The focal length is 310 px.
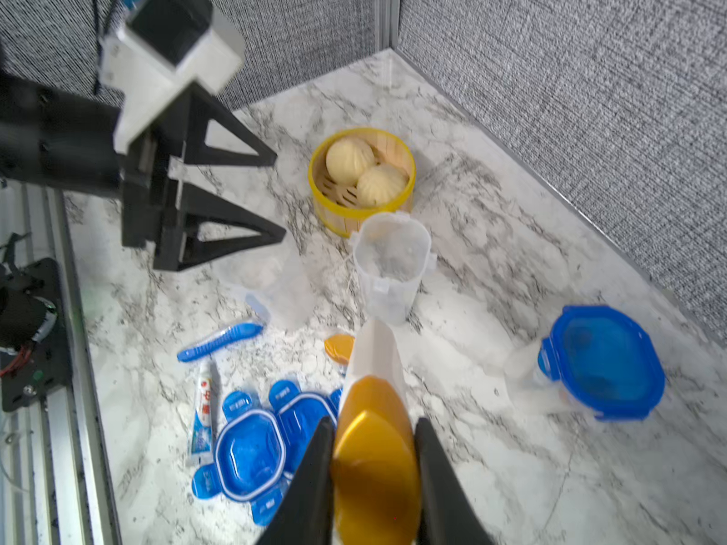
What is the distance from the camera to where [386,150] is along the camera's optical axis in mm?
498

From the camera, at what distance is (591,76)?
414 mm

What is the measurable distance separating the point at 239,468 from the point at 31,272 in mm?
420

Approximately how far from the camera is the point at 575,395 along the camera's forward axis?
236mm

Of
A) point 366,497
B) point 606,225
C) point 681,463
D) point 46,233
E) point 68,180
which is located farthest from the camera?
point 46,233

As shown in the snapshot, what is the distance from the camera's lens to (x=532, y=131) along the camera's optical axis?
524mm

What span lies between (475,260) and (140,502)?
493mm

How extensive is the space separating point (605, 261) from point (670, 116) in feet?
0.607

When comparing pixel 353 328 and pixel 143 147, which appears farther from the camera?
pixel 353 328

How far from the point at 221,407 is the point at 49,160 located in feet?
0.960

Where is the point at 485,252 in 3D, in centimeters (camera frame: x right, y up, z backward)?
(18.9, 2.9, -46.0)

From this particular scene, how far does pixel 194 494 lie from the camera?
337mm

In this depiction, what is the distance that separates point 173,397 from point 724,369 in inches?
27.13

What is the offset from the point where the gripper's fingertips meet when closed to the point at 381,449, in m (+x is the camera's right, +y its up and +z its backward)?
(0.000, 0.007, 0.020)

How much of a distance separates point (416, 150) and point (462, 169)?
0.301 ft

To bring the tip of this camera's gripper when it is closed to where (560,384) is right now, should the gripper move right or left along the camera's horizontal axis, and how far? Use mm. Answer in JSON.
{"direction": "right", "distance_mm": 159}

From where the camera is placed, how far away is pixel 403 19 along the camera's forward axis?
69.4 centimetres

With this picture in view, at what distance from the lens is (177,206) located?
0.197 meters

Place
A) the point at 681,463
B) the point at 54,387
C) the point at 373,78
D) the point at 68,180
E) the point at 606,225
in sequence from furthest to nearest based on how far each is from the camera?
the point at 373,78 > the point at 606,225 > the point at 54,387 > the point at 681,463 > the point at 68,180

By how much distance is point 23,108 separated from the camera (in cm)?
17.3

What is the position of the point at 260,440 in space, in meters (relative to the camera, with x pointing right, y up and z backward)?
(-0.117, -0.179, -0.359)

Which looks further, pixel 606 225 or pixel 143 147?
pixel 606 225

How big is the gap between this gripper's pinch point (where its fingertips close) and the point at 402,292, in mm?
213

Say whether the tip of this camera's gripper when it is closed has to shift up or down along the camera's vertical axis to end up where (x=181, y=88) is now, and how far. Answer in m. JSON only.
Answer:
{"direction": "up", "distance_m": 0.140}

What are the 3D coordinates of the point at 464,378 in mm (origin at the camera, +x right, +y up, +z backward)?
(129, -124, -384)

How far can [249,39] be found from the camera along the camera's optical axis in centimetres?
62.0

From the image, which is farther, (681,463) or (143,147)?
(681,463)
